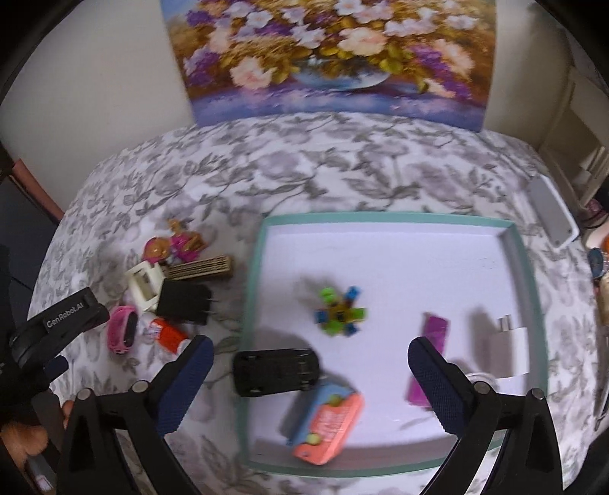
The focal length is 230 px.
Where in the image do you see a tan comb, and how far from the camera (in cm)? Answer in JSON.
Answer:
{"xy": [202, 267], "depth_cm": 23.1}

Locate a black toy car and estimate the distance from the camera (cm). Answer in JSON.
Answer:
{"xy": [276, 371], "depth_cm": 16.1}

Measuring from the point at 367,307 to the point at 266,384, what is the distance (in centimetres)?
11.0

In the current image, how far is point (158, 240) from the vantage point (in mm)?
234

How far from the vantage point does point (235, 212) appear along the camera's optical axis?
10.85 inches

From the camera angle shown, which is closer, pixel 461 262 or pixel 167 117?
pixel 461 262

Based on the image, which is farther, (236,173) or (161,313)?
(236,173)

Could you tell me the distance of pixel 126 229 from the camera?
0.302 meters

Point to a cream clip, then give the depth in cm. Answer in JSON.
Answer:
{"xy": [145, 286], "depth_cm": 21.5}

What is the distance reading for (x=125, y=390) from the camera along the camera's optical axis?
0.191m

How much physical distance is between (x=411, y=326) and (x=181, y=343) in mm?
215

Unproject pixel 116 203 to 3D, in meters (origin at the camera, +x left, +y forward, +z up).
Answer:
(0.390, 0.345, 0.131)

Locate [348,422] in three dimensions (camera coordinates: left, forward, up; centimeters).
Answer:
(-3.0, 14.8, -11.7)

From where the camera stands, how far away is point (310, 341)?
0.653 ft

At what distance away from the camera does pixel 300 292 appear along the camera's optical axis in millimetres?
220

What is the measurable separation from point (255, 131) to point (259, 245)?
0.266 meters

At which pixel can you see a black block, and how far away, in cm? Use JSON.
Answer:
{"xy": [185, 301], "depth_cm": 20.4}

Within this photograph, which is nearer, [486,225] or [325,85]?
[486,225]

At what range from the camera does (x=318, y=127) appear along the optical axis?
0.338 meters

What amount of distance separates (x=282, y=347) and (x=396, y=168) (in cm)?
26.0

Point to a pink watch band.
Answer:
(122, 329)

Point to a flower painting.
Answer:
[331, 57]

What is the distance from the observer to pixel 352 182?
10.82 inches
